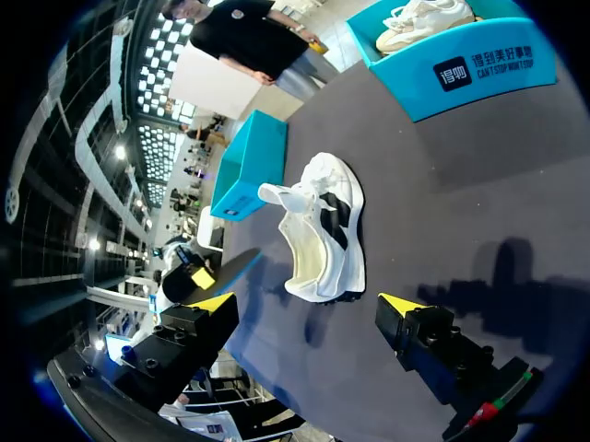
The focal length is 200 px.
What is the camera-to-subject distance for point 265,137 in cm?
57.2

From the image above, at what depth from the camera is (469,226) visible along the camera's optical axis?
0.189 m

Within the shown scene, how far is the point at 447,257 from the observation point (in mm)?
208

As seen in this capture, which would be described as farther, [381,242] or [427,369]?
[381,242]

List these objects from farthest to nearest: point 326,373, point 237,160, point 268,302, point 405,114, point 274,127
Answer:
point 237,160, point 274,127, point 268,302, point 326,373, point 405,114

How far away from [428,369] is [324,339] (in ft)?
1.131

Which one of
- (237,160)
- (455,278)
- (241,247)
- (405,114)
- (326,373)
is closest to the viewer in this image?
(455,278)

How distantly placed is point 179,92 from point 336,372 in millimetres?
6709

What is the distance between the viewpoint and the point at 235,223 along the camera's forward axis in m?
0.869

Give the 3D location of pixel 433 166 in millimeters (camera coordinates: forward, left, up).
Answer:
(240, -192, 92)

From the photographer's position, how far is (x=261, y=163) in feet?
1.776

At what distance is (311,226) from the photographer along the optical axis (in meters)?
0.274

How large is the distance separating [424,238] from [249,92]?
5.934 metres

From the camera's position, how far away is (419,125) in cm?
26.1

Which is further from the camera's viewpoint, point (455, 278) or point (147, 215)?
point (147, 215)

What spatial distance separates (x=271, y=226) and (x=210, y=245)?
67.36 inches

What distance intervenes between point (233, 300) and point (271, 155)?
0.543m

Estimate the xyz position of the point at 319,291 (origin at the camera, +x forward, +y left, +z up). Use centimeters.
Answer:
(26.4, -1.6, -9.2)

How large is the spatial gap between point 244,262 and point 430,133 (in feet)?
1.195

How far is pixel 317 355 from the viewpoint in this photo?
344 millimetres

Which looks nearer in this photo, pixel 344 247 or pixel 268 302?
pixel 344 247

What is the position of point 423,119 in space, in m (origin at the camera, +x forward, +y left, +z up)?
(0.256, -0.202, 0.187)

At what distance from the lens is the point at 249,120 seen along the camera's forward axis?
0.606 metres
